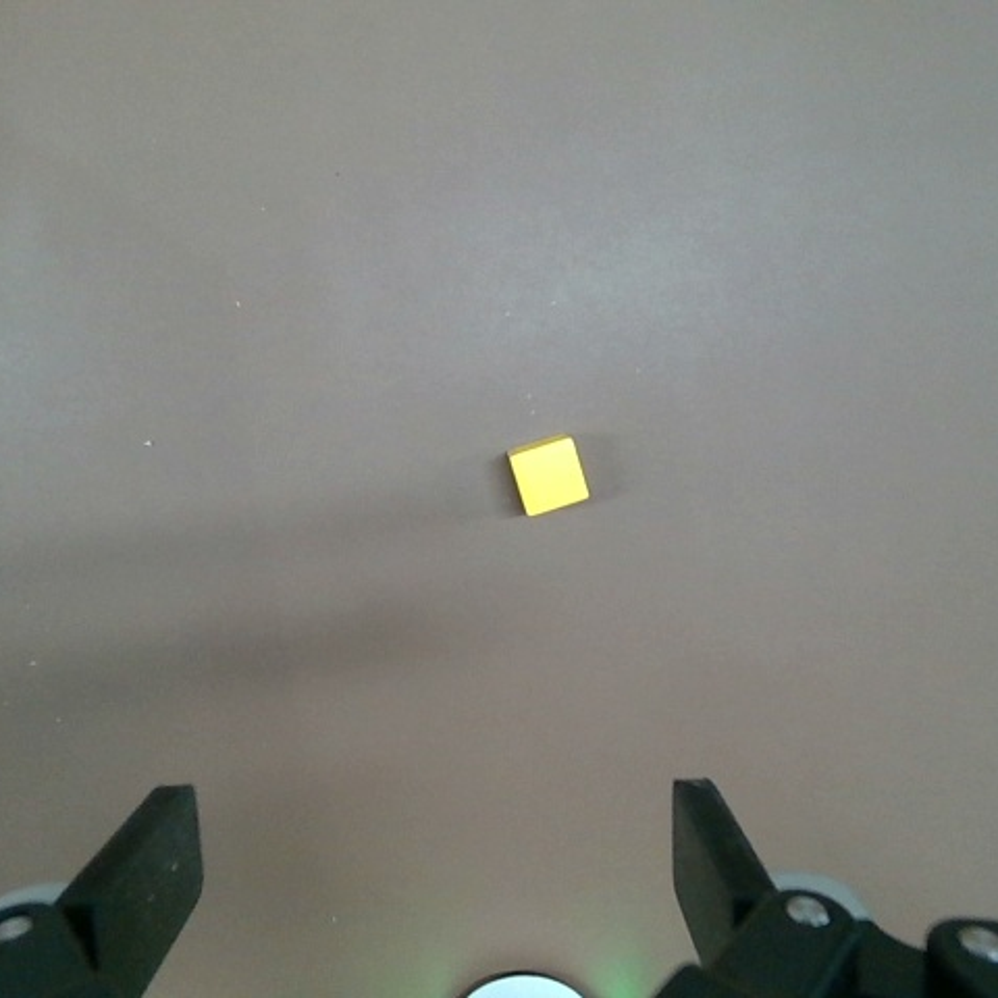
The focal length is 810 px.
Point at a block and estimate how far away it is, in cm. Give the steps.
Pixel: (547, 466)
Endpoints: (539, 442), (559, 508)
Size in the image = √((559 - 539)² + (508 - 442)²) = 69 px
True size ≈ 5.3 cm
Distance = focal length × true size / size in the image = 810 × 5.3 / 69 = 62.2 cm
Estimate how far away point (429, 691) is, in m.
0.688
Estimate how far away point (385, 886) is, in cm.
71.6
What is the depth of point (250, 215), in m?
0.626
